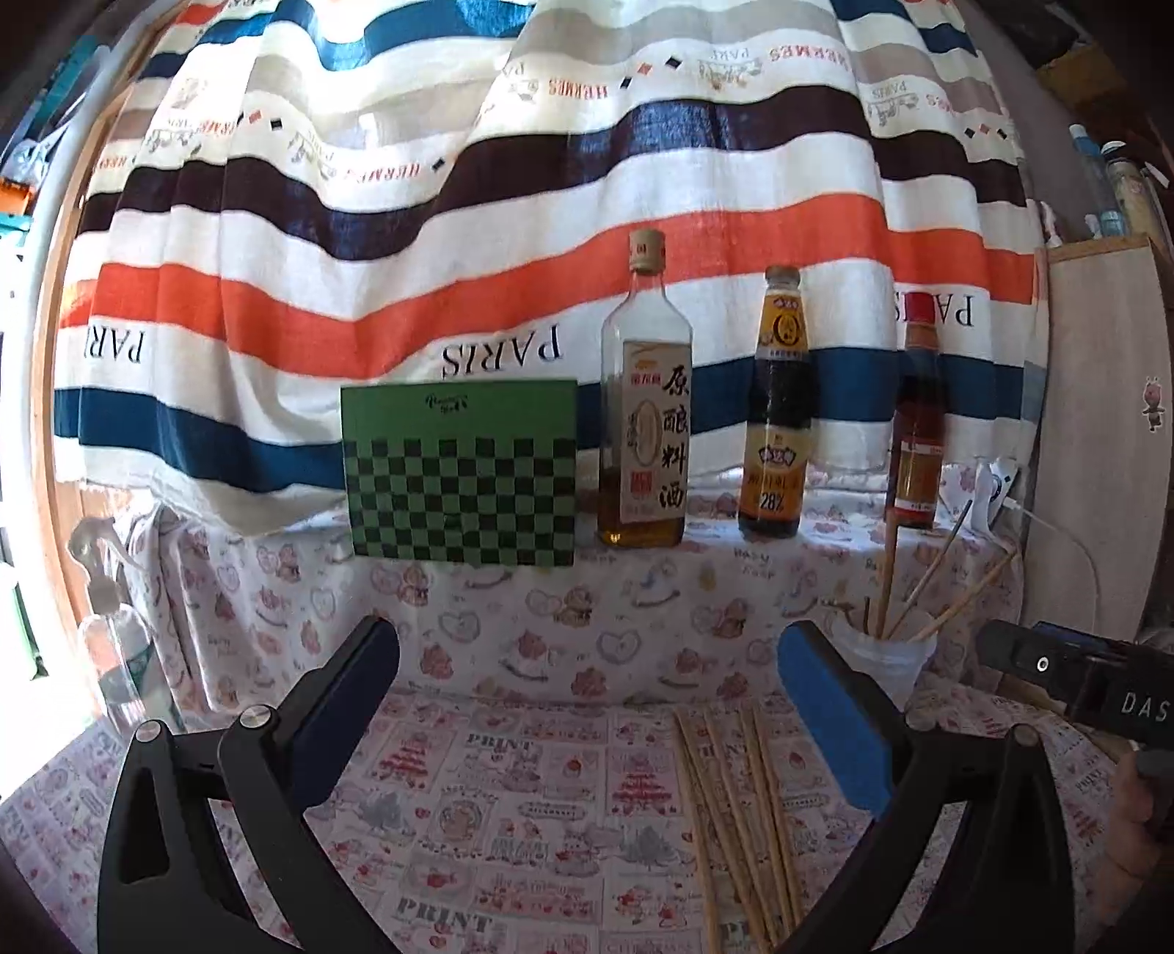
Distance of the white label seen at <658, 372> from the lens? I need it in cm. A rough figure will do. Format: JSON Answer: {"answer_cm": 32}
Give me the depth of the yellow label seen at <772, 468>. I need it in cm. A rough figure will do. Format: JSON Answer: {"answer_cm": 36}
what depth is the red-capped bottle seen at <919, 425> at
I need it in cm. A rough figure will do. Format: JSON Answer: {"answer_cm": 37}
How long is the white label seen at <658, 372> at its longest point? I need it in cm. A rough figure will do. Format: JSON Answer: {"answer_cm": 14}
